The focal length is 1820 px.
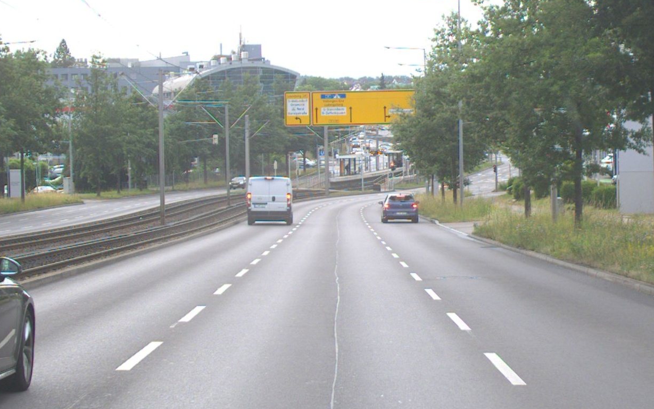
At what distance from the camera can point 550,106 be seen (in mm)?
54891

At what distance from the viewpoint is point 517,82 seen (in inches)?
1928

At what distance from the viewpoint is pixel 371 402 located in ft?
44.0

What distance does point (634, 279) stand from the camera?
3069 cm

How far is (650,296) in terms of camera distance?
26.8 metres

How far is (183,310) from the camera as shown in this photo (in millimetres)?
23729
